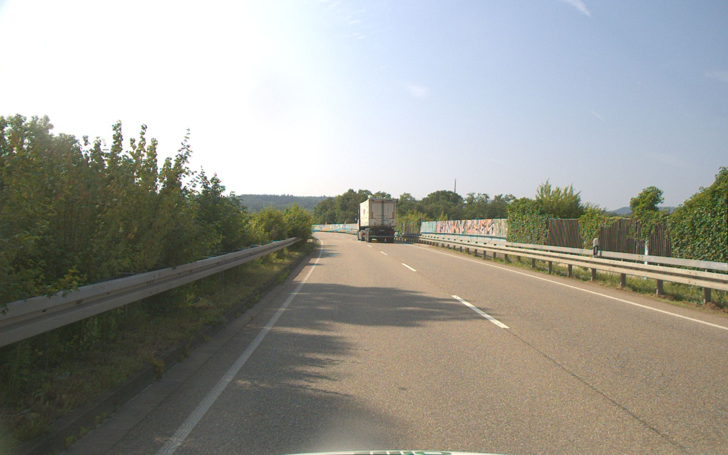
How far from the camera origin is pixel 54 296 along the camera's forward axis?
4755 millimetres

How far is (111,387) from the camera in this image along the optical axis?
516 cm

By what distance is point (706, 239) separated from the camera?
61.0 feet

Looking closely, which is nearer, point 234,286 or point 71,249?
point 71,249

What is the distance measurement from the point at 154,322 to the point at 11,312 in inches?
150

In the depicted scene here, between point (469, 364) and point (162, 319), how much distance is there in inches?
170

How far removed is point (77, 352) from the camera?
596cm

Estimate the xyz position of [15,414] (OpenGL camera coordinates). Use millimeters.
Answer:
(-2577, -1318, -4450)

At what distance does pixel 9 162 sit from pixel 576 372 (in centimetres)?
577

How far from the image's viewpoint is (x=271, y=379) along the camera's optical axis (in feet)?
20.5

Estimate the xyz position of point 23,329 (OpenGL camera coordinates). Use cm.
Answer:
(-265, -77, -468)

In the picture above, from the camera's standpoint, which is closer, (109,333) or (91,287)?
(91,287)

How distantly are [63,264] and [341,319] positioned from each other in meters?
4.91

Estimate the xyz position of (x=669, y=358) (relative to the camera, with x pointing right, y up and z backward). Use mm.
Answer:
(3640, -1558, -7448)

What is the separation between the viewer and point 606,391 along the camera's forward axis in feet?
19.3

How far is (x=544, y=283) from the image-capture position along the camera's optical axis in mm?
17573

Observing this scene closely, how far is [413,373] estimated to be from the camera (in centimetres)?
647

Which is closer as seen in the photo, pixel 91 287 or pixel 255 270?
pixel 91 287

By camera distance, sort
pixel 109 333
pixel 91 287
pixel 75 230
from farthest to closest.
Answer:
pixel 109 333 → pixel 75 230 → pixel 91 287

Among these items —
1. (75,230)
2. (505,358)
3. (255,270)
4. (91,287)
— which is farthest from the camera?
(255,270)

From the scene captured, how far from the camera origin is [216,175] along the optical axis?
1462 cm

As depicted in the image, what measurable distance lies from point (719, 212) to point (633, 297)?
574 cm

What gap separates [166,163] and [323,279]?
10414 mm
